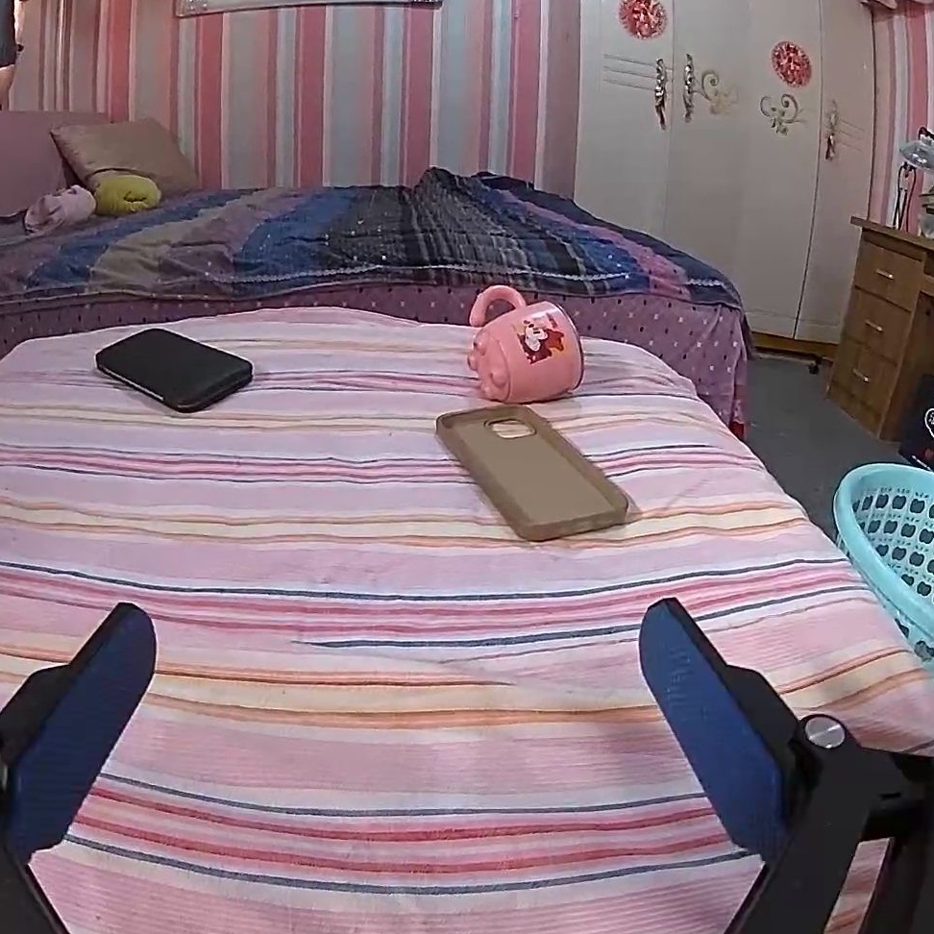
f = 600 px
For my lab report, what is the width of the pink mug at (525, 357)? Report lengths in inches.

3.3 inches.

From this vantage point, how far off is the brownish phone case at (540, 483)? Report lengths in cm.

35.7 centimetres.

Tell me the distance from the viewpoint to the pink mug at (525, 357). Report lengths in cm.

43.5 centimetres.

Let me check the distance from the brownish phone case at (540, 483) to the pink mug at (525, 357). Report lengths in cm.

11.8 centimetres.

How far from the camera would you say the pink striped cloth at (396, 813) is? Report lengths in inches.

6.7 inches.

